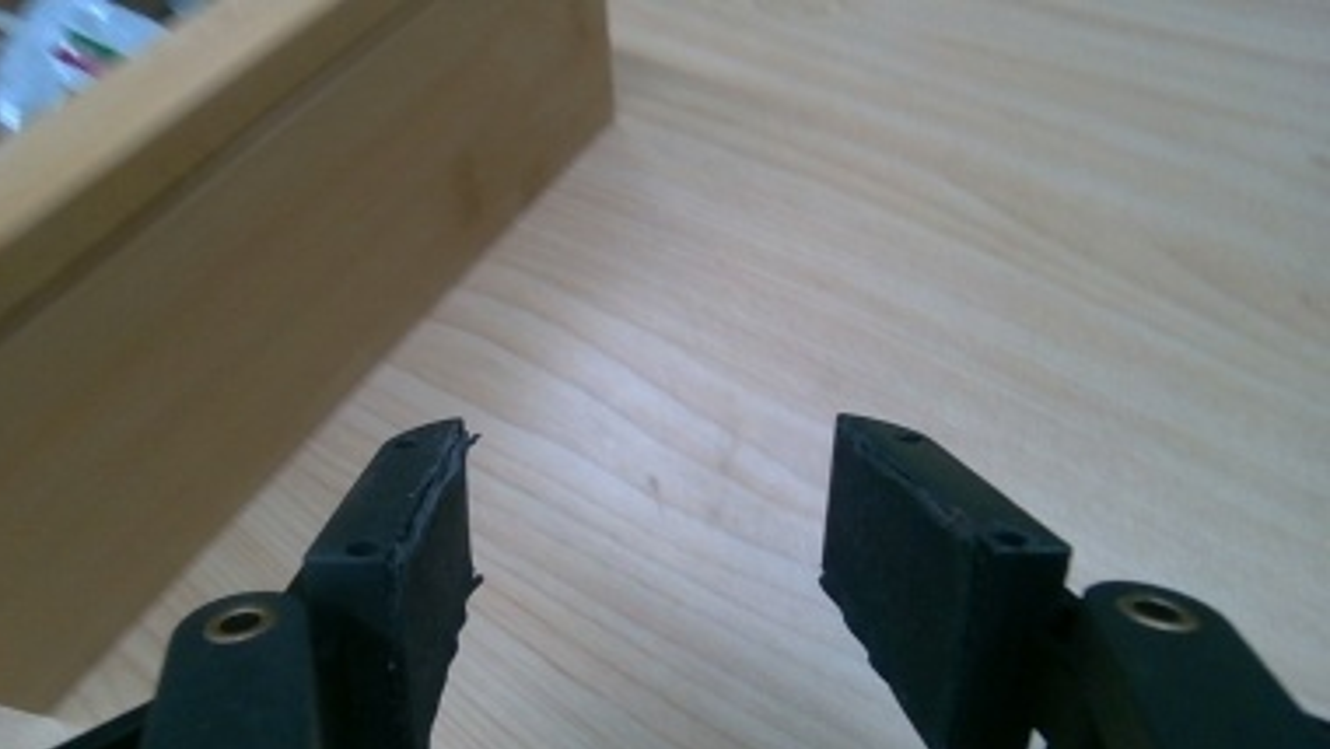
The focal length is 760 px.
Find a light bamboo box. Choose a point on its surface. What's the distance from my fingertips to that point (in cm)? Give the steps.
Where the fingertips would meet: at (646, 464), depth ≈ 11.2 cm
Light bamboo box: at (131, 302), depth ≈ 14.0 cm
Forward = object depth - fingertip depth = 14.0 - 11.2 = 2.8 cm
Right of the fingertips ≈ -9.3 cm
Down from the fingertips ≈ -2.8 cm
Total distance = sqrt(forward^2 + right^2 + down^2) = sqrt(2.8^2 + (-9.3)^2 + (-2.8)^2) = 10.1 cm
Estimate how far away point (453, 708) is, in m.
0.158
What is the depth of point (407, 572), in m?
0.071
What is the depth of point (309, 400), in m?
0.191
